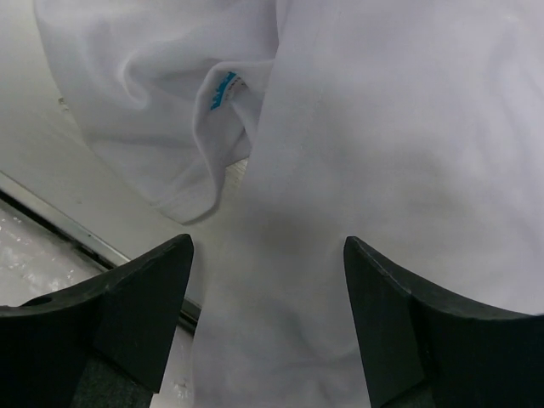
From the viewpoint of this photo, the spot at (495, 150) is 0.186 m away.
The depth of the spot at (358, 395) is 0.180 m.
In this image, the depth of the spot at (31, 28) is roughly 0.164 m.
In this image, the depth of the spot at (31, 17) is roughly 0.164 m.
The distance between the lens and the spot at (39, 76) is 0.164 m.
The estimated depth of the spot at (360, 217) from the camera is 0.174 m.
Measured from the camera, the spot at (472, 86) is 0.187 m away.
